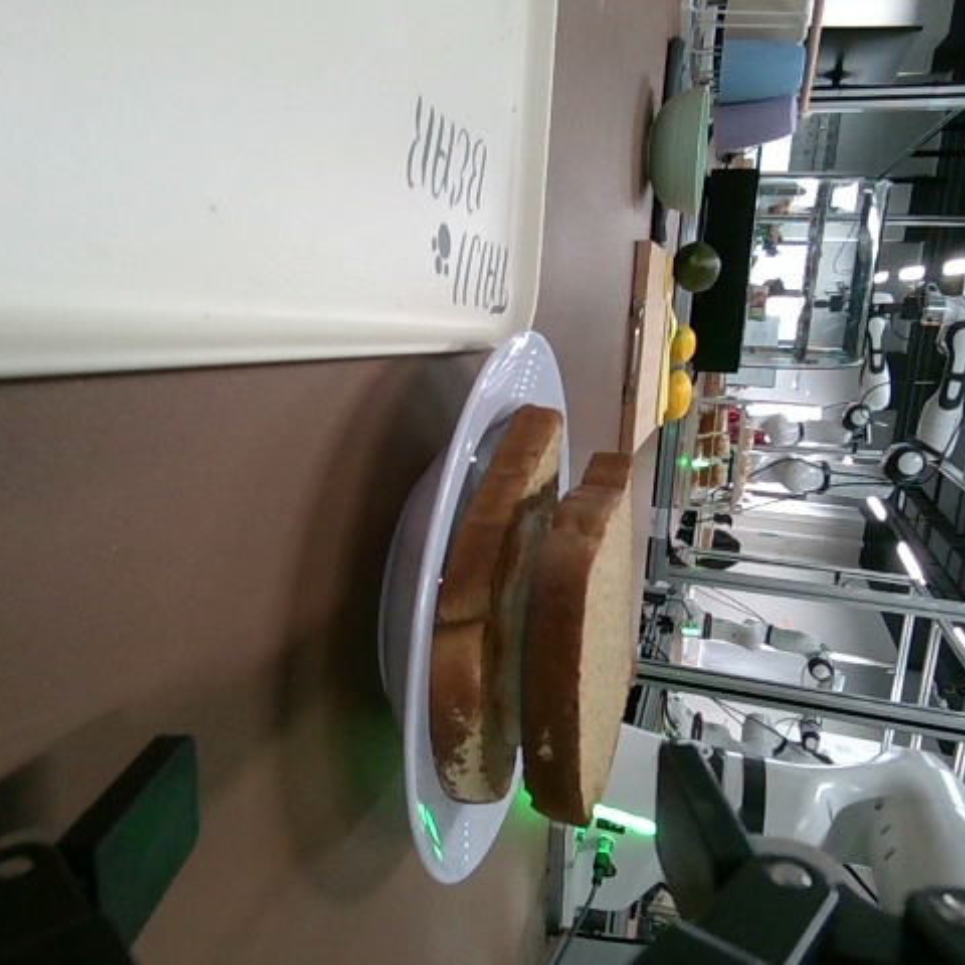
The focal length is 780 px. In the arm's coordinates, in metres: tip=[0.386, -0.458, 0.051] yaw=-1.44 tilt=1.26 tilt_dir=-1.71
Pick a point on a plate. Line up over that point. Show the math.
Plate: pixel (505, 384)
Going straight down, the gripper lands at: (197, 734)
Error right in the image: about 0.158 m
Error up in the image: about 0.052 m
Image right, in the arm's axes = (cos(yaw), sin(yaw)) = (cos(-1.44), sin(-1.44)) = (0.130, -0.991)
Image up, in the arm's axes = (-sin(yaw), cos(yaw)) = (0.991, 0.130)
Move = error right * image right + error up * image up = 0.158 * (0.130, -0.991) + 0.052 * (0.991, 0.130) = (0.072, -0.150) m
New position = tip + move = (0.386, -0.458) + (0.072, -0.150) = (0.458, -0.608) m
Distance to move = sqrt(0.072^2 + (-0.150)^2) = 0.166 m
Lined up to begin with (within 0.02 m)? 0.166 >= 0.02, so no
